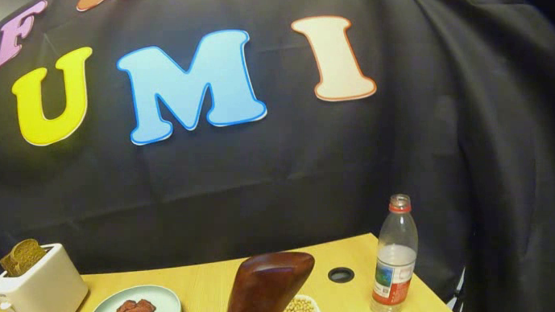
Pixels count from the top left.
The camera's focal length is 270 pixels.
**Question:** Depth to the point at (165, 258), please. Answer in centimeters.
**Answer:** Approximately 62.9 cm.

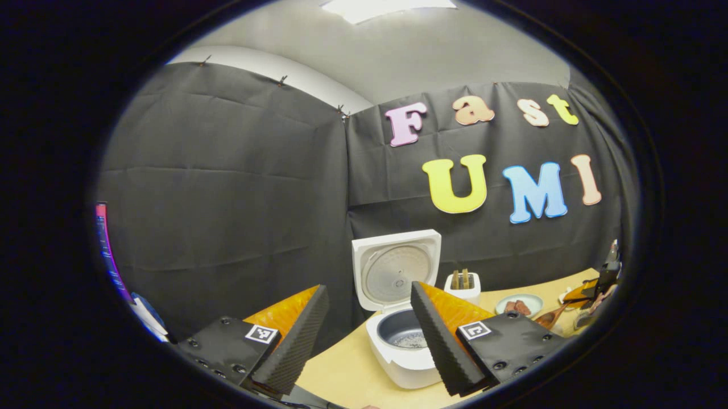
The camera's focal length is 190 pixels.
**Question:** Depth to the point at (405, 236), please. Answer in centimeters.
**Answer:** Approximately 44.8 cm.

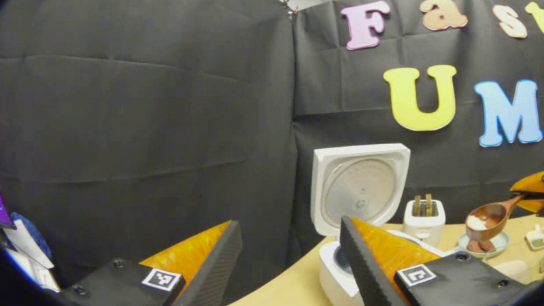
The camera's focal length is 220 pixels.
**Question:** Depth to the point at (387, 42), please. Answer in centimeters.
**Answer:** Approximately 79.8 cm.

